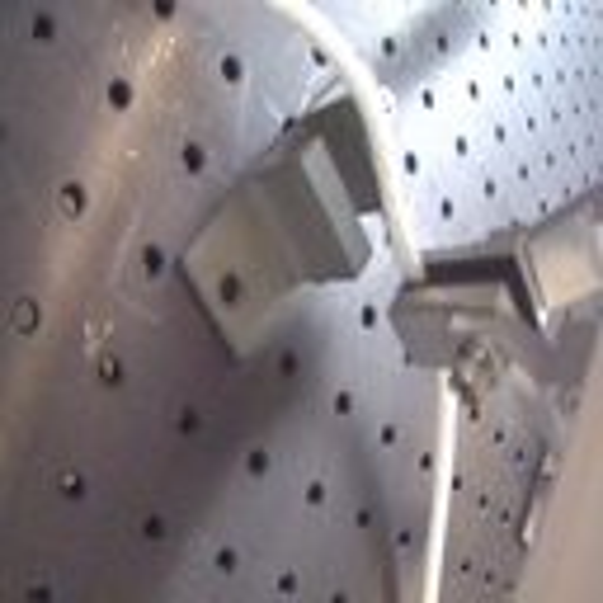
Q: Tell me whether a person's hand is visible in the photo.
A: No, there is no person's hand in view.
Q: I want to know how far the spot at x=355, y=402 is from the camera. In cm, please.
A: roughly 15.9 cm
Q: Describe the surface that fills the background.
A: It is a shiny metal surface with a regular grid of holes.
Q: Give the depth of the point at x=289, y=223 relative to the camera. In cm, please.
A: roughly 13.0 cm
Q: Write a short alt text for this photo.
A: Angled metal bracket beside a white cable
